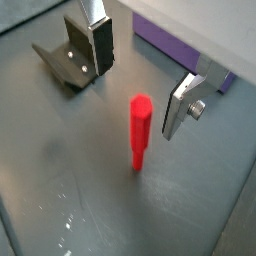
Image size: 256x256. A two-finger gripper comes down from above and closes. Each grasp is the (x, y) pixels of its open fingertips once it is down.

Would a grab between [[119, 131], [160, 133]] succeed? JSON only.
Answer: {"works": true}

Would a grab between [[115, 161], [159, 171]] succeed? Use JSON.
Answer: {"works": false, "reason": "misses"}

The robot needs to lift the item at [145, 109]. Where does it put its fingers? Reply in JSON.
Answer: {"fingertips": [[119, 127], [159, 132]]}

